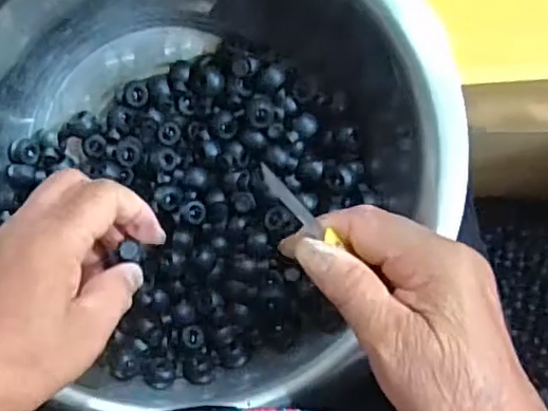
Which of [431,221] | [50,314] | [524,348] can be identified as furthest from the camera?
[524,348]

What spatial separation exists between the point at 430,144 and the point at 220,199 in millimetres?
124

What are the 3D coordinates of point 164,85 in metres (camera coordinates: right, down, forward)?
(-0.068, -0.074, 0.381)

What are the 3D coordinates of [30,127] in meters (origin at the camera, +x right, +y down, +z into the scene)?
(-0.153, -0.049, 0.377)

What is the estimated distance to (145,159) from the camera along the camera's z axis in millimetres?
383

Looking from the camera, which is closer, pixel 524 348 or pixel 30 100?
pixel 30 100

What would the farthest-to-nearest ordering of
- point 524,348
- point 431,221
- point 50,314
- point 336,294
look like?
point 524,348 → point 431,221 → point 336,294 → point 50,314

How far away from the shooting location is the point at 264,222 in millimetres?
385

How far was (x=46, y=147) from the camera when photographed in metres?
0.371

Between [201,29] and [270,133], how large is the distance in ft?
0.261

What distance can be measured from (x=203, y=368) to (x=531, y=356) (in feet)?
1.922

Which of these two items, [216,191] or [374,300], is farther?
[216,191]

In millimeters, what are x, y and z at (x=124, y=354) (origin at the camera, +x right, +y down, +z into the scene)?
(-88, 87, 359)

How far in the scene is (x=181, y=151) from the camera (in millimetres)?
395

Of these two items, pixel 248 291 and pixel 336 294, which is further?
pixel 248 291

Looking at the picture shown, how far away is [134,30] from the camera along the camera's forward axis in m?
0.381

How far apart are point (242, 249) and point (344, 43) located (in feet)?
0.445

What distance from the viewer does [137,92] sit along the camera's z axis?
380 mm

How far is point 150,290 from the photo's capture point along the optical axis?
368 millimetres

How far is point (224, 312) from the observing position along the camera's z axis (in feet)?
1.241

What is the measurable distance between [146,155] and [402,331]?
0.620 ft

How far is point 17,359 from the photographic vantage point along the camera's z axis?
0.825 feet

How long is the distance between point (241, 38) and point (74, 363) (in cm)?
22.5
